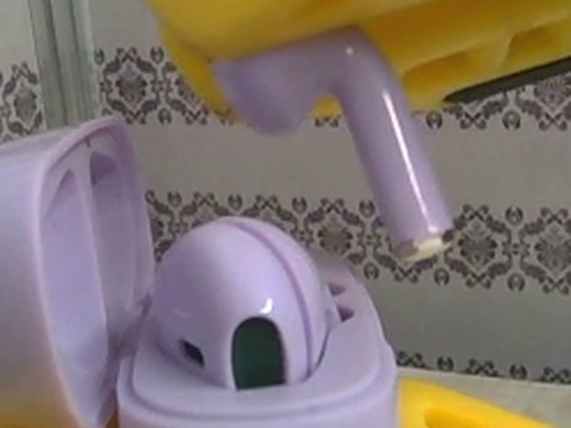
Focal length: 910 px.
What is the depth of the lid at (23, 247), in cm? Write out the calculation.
Real span ≈ 2.1 cm
Edge pixels: (23, 141), (23, 424)
Span in pixels = 424 - 141 = 283 px
Distance = focal length · real span / span in pixels = 910 · 2.1 / 283 = 6.8 cm
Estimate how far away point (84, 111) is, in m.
0.819
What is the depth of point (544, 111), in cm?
67.5
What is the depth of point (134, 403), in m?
0.061
